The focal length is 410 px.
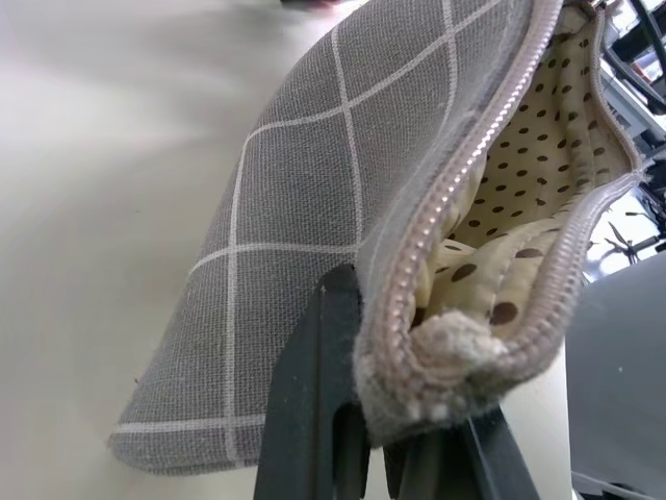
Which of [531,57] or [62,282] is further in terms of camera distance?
[62,282]

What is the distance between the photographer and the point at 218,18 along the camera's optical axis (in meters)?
0.276

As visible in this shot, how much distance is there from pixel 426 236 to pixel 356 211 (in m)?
0.052

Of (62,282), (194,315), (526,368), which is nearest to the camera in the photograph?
(526,368)

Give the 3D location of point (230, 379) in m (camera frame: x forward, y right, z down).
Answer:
(0.088, -0.022, 0.028)

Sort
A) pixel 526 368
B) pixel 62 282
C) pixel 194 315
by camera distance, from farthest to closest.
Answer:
pixel 62 282
pixel 194 315
pixel 526 368

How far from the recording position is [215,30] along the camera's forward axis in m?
0.270

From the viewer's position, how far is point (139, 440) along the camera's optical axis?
0.304 ft

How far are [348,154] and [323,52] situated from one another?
3.6 cm

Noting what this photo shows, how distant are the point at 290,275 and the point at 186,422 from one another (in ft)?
0.130

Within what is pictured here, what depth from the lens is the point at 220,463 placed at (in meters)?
0.084

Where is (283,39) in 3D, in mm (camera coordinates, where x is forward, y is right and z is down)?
(301, -36, -157)

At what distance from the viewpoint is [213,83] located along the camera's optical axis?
247 millimetres

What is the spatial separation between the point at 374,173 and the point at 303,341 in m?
0.058

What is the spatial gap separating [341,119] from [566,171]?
0.096 metres

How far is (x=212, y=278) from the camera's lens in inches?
4.13

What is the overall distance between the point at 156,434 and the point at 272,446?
45 millimetres

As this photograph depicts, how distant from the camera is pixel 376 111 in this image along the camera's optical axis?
11.4cm

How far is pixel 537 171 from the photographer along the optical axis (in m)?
0.163

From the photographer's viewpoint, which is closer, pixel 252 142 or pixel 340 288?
pixel 340 288

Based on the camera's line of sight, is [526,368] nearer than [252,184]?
Yes

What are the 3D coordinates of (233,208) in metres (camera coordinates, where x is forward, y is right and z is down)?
(0.116, -0.028, -0.012)

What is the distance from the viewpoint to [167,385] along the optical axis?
0.304ft
